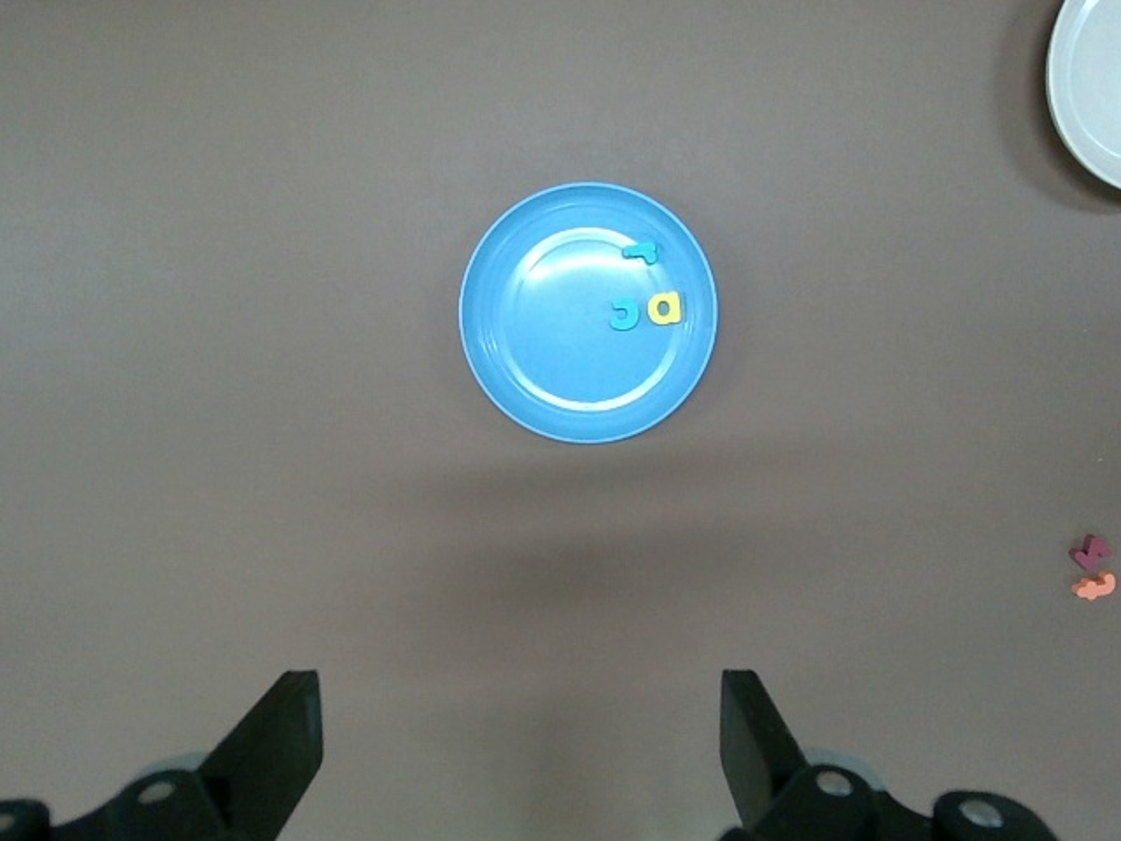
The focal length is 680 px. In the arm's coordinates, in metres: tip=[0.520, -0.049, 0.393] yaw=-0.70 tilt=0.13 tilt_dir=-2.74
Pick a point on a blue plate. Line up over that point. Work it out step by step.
Blue plate: pixel (589, 289)
Where the gripper would land: (581, 405)
Gap right in the picture ≈ 0.008 m
Gap up in the picture ≈ 0.092 m
Picture right, in the arm's axes = (cos(yaw), sin(yaw)) = (cos(-0.70), sin(-0.70)) = (0.765, -0.644)
Picture up, in the arm's axes = (-sin(yaw), cos(yaw)) = (0.644, 0.765)
Move = gap right · picture right + gap up · picture up = 0.008 · (0.765, -0.644) + 0.092 · (0.644, 0.765) = (0.065, 0.065) m
Goal = tip + move = (0.520, -0.049) + (0.065, 0.065) = (0.585, 0.016) m
Distance to move = √(0.065² + 0.065²) = 0.092 m
Lined up already (within 0.02 m)? 0.092 ≥ 0.02, so no
